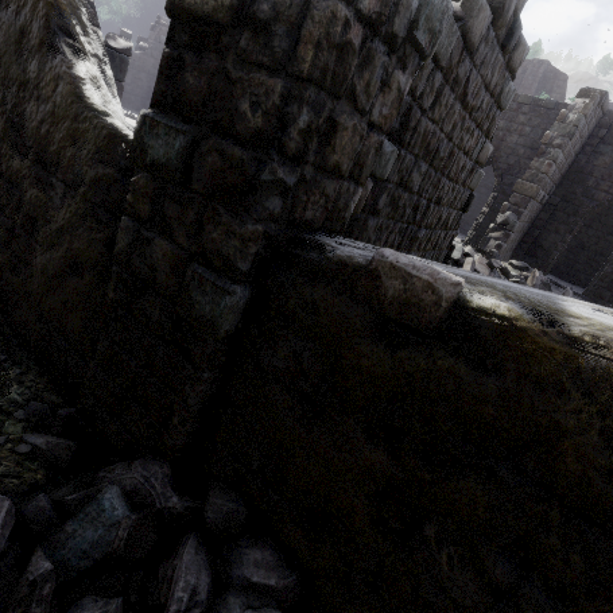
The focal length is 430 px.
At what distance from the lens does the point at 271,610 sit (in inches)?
117

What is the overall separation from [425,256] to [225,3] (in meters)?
6.30

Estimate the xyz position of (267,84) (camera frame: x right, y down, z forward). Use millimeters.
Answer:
(-247, -1358, 2589)

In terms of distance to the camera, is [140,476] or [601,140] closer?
[140,476]

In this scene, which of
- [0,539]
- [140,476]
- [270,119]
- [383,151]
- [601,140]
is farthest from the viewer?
[601,140]

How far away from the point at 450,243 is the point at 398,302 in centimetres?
717

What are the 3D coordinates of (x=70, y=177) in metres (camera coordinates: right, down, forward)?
(-2.54, -1.40, 4.37)

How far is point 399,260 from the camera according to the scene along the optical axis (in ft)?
8.81

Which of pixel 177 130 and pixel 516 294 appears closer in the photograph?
pixel 516 294

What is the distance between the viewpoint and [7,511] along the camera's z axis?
2.93m

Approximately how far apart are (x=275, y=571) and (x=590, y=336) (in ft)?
8.44

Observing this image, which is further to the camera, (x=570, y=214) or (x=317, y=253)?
(x=570, y=214)

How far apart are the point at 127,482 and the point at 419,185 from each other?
5.05 m

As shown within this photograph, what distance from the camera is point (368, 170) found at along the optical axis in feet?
12.0

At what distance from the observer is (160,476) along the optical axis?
11.3 feet

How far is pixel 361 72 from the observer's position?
2823 millimetres

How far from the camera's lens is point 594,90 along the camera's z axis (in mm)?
15643

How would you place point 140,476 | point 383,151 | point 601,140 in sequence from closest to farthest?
point 140,476
point 383,151
point 601,140

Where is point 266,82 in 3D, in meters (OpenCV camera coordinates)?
(-0.26, -1.37, 2.59)

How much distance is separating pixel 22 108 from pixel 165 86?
9.60 feet

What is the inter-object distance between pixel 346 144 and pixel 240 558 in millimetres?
3216

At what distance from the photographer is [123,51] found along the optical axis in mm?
8145

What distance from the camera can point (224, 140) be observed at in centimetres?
281
